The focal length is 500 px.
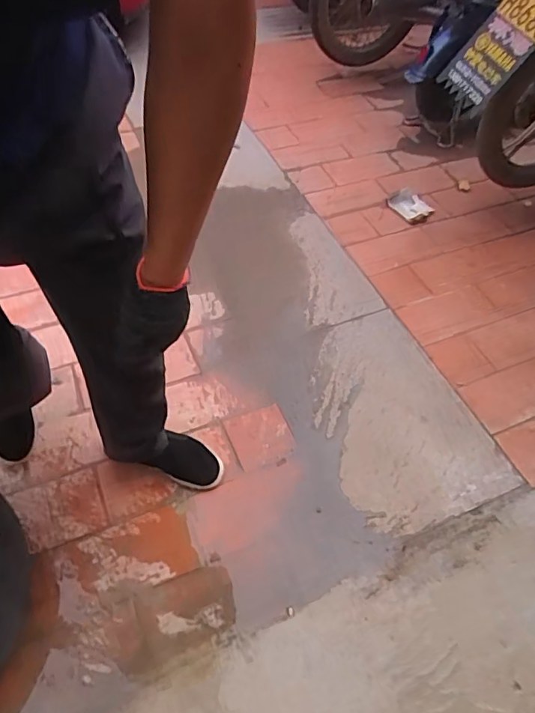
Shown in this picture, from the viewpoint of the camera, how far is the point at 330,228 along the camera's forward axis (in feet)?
5.632

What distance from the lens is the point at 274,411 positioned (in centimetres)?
125.3

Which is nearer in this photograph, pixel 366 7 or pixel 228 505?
pixel 228 505

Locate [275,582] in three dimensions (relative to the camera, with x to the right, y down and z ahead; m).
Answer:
(0.016, 0.458, 1.019)

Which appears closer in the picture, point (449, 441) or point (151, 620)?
point (151, 620)

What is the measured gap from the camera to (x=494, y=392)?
52.84 inches

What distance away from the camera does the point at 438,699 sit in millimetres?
926

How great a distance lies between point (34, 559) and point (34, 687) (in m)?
0.219

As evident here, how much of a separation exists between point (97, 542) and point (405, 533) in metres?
0.651

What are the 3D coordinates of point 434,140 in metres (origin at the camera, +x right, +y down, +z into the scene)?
(0.699, -0.906, 2.105)

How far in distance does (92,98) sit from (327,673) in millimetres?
999

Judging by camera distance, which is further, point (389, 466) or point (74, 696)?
point (389, 466)

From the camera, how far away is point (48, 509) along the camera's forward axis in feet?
3.519

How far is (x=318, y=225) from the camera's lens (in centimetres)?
172.1

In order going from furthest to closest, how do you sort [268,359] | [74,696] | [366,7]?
[366,7] → [268,359] → [74,696]

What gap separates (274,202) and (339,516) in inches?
44.77

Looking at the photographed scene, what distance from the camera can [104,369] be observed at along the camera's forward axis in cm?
89.7

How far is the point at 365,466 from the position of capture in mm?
1187

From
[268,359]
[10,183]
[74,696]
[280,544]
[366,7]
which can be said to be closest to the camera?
[10,183]

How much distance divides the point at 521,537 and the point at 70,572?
0.957 meters

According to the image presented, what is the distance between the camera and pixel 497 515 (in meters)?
1.137

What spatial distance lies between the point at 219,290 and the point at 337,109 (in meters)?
1.321

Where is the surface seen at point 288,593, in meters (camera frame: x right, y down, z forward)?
(0.041, 0.475, 1.006)
